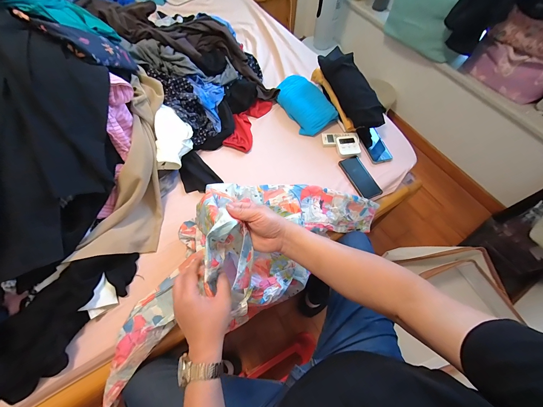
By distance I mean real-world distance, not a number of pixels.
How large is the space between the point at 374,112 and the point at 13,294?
107.4cm

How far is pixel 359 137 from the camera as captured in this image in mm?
869

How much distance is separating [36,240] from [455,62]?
1760 millimetres

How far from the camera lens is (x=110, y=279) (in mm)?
605

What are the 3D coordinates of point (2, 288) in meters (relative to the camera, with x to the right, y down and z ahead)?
(-0.534, 0.169, 0.480)

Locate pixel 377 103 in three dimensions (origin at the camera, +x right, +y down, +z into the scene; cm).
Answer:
(35.5, -33.5, 81.0)

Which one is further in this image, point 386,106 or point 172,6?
point 386,106

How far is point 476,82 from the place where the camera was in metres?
1.17

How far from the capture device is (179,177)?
785 millimetres

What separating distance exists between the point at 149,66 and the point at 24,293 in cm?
73.9

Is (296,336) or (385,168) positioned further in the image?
(296,336)

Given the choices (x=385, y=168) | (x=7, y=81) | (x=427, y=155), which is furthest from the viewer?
(x=427, y=155)

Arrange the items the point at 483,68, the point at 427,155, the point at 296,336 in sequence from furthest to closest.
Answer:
the point at 427,155 > the point at 483,68 > the point at 296,336

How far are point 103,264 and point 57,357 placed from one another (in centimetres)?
20.3

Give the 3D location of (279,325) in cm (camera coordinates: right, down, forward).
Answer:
(3.4, 53.6, 105.4)

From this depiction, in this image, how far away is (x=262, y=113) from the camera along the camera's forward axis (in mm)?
964

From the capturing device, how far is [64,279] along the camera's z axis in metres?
0.54

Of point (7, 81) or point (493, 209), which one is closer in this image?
point (7, 81)

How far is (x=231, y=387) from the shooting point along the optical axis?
53.6cm

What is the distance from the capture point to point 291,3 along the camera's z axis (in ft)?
5.56

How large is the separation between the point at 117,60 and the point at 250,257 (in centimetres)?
64.1

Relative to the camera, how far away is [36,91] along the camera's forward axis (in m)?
0.48

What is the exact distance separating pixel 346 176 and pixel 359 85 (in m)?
0.32
